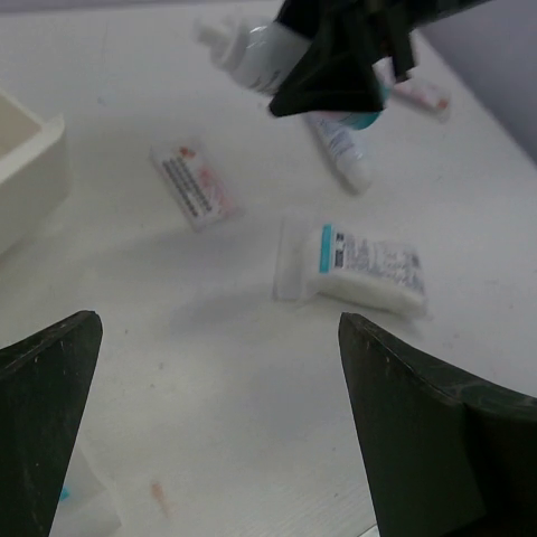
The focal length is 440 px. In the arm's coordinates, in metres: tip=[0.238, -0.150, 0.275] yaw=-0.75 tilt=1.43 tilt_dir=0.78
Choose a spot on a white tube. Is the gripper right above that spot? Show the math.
White tube: at (347, 156)
Spot straight below the gripper: (147, 446)
Gap right in the picture ≈ 0.199 m
Gap up in the picture ≈ 0.335 m
Picture right, in the arm's axes = (cos(yaw), sin(yaw)) = (cos(-0.75), sin(-0.75)) = (0.732, -0.682)
Picture up, in the arm's axes = (-sin(yaw), cos(yaw)) = (0.682, 0.732)
Move = gap right × picture right + gap up × picture up = 0.199 × (0.732, -0.682) + 0.335 × (0.682, 0.732) = (0.374, 0.110) m
Goal = tip + move = (0.238, -0.150) + (0.374, 0.110) = (0.612, -0.040) m
Length of the move = √(0.374² + 0.110²) = 0.390 m
Lined up (within 0.02 m)? 0.390 ≥ 0.02, so no
